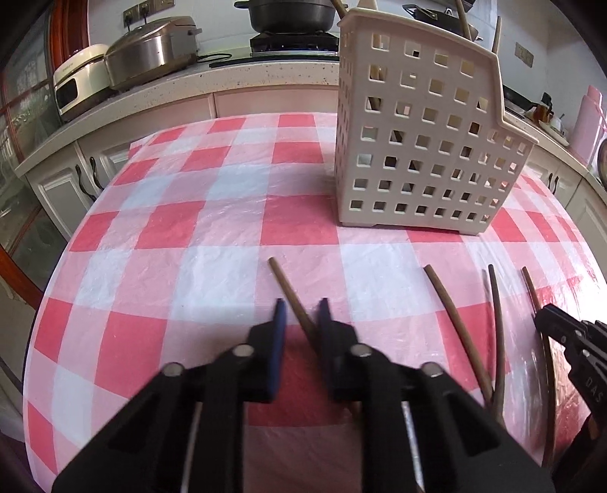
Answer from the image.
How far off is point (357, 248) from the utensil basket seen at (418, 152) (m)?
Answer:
approximately 0.078 m
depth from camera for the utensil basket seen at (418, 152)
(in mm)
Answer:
approximately 121 mm
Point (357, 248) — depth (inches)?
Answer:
approximately 6.4 in
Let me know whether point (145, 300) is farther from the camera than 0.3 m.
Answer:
no
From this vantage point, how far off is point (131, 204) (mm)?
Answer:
approximately 203 mm
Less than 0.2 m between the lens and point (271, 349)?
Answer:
yes
